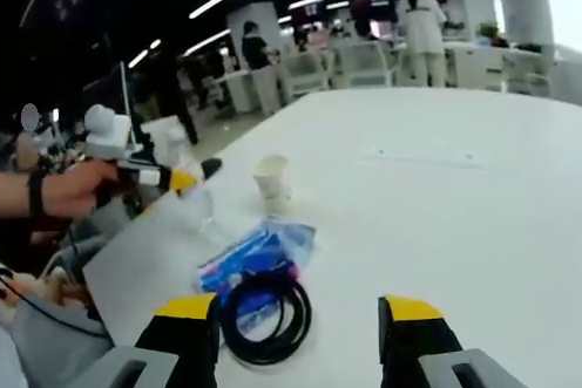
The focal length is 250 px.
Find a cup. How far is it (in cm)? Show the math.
Pixel: (270, 175)
Edge pixels: (258, 186), (287, 183)
Size in the image = sqrt((287 - 258)^2 + (186 - 183)^2) = 29 px
Real size ≈ 4.8 cm
Distance = focal length * real size / size in the image = 250 * 4.8 / 29 = 41.4 cm
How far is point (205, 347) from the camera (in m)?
0.068
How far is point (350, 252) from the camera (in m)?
0.317
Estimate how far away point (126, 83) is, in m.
0.507
